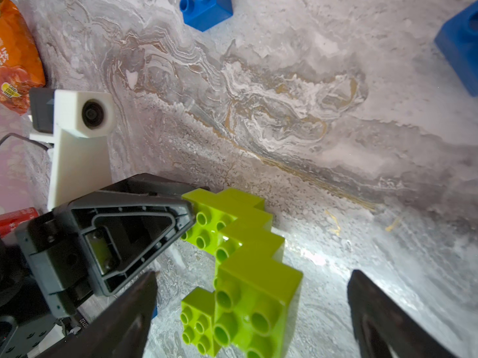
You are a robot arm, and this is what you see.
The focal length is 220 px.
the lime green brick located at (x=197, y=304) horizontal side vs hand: Left
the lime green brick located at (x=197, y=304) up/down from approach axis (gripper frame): Down: 8.2 centimeters
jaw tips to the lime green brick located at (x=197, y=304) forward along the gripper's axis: 4.2 centimeters
